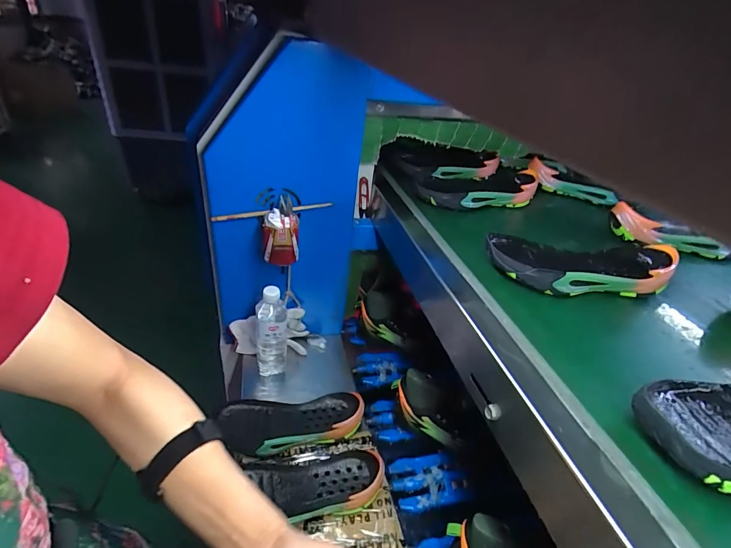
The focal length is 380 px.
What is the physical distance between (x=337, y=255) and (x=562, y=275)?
515mm

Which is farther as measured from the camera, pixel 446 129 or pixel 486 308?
pixel 446 129

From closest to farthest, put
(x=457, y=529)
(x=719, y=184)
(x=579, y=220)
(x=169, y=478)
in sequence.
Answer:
(x=169, y=478) < (x=457, y=529) < (x=719, y=184) < (x=579, y=220)

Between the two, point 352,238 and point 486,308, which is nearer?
point 486,308

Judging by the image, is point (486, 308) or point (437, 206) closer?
point (486, 308)

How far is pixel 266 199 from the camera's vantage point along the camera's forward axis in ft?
2.461

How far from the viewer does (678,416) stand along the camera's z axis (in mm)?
348

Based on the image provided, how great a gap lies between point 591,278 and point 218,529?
519 mm

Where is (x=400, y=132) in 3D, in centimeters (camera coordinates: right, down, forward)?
(7.0, -28.1, 76.0)

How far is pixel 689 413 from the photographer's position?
0.356m

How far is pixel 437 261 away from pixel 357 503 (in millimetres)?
398

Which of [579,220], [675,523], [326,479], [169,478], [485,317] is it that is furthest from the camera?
[579,220]

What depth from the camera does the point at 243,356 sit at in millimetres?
863

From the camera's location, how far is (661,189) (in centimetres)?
76.0

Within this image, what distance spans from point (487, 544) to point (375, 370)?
1.452 ft

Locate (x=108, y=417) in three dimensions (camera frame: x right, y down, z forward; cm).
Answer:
(-23.8, 13.3, 35.5)

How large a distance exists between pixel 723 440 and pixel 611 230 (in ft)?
1.538

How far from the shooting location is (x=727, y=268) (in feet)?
2.143

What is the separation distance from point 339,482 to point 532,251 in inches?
19.00

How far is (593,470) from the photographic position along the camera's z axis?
31.3 cm

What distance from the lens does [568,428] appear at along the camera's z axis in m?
0.342

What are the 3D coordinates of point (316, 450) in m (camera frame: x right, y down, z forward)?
(-0.089, 0.320, 0.693)

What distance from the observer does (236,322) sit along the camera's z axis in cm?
85.1
